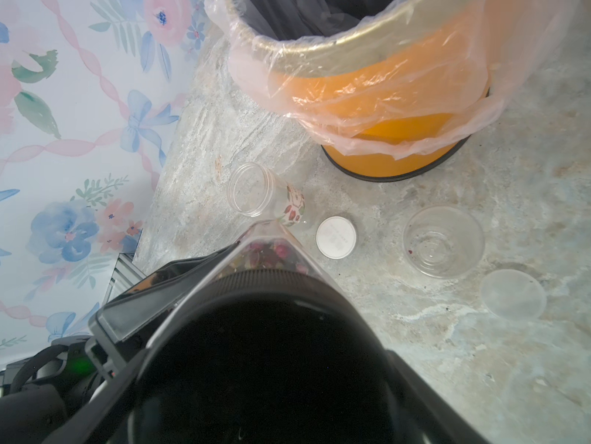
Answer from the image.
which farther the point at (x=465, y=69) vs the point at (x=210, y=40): the point at (x=210, y=40)
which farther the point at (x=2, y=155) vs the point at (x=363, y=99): the point at (x=2, y=155)
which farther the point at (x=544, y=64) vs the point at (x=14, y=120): the point at (x=14, y=120)
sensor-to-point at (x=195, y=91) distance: 63.5 cm
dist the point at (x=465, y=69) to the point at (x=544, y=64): 27.5 cm
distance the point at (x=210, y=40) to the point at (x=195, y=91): 13.3 cm
